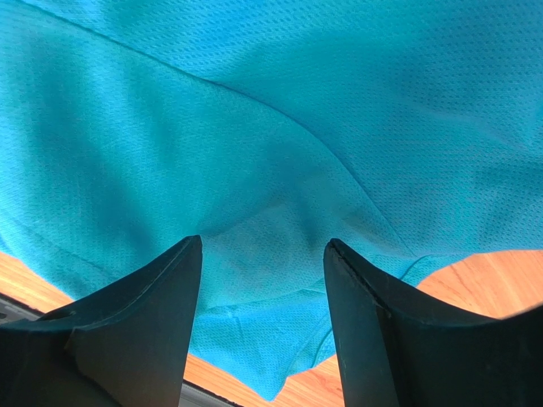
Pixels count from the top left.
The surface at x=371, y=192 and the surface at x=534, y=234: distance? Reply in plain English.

The straight-line distance between the surface at x=371, y=192 and the surface at x=534, y=234 is 7.0 centimeters.

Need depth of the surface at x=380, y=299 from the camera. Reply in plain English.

The distance between the camera and the surface at x=380, y=299 comes out to 8.3 centimeters.

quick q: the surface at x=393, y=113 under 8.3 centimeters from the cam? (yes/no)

No

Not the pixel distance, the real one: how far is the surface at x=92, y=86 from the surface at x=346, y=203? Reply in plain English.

distance from the surface at x=92, y=86 to the surface at x=346, y=203 is roughly 10.3 centimeters

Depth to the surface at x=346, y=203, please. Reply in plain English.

Relative to the camera, the surface at x=346, y=203 sits at a depth of 15.1 centimeters.

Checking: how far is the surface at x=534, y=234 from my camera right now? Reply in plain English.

From the viewpoint of this photo, the surface at x=534, y=234 is 15.1 centimeters away.

